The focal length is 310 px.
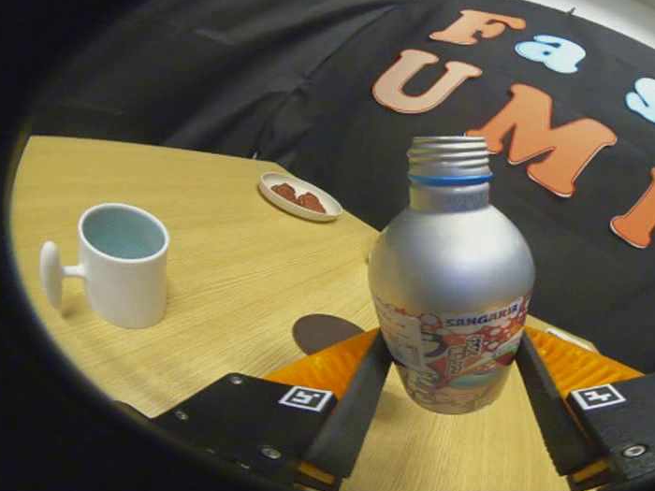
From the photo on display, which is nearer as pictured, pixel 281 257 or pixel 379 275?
pixel 379 275

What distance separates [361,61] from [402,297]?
1.060m

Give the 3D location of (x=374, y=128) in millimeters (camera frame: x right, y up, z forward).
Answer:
(127, 418, 891)

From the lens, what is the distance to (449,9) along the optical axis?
26.92 inches

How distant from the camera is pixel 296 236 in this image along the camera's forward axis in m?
0.548

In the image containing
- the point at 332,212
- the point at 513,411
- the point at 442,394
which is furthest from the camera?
the point at 332,212

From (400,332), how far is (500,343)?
0.133ft

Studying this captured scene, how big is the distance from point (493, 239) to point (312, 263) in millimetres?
405

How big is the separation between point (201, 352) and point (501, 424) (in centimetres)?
31.7

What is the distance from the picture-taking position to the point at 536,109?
609mm

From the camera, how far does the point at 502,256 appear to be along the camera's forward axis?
0.089 m

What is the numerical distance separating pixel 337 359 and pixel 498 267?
0.085 meters

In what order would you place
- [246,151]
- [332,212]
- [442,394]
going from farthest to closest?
1. [246,151]
2. [332,212]
3. [442,394]

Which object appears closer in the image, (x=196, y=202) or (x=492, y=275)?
(x=492, y=275)

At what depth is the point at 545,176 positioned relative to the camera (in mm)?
637

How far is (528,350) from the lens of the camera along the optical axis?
104 millimetres

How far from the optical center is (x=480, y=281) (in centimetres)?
8.8

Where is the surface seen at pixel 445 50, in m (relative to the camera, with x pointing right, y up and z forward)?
(0.305, 0.709, 0.725)

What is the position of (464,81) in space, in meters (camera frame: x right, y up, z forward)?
(0.356, 0.555, 0.708)

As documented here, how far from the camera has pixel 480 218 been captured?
0.305 feet

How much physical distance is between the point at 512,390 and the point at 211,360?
369 mm

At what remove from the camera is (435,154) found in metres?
0.090

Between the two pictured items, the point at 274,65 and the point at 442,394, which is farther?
the point at 274,65
